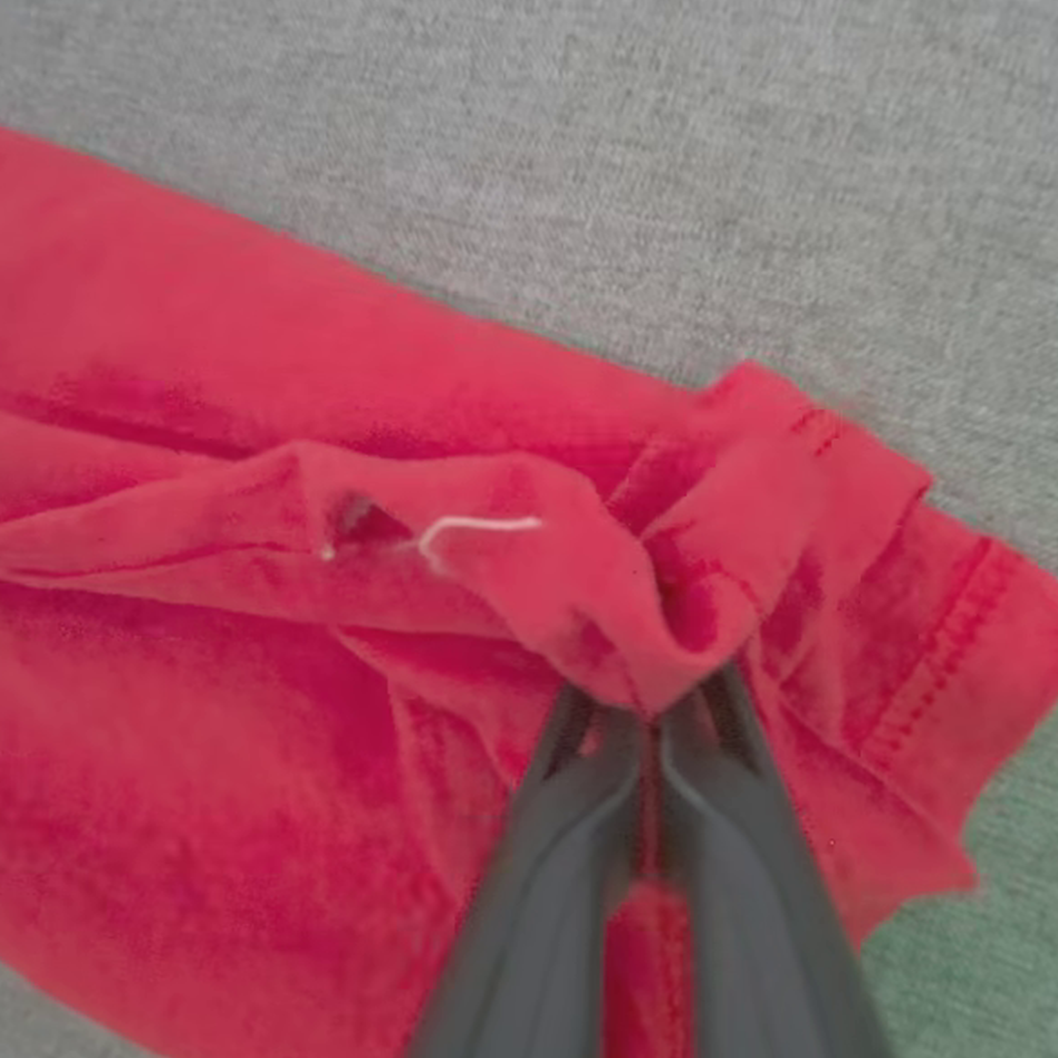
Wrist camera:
- Across, is the hem seen at <957, 625> bigger than 0.7 centimeters?
- Yep
- Guess the length of the hem seen at <957, 625>. Tell me briefly.
- The estimate for the length of the hem seen at <957, 625> is 3.4 centimeters.
- In this picture, how far from the camera is the hem seen at <957, 625>? Tell me briefly.
- The hem seen at <957, 625> sits 11.3 centimeters from the camera.
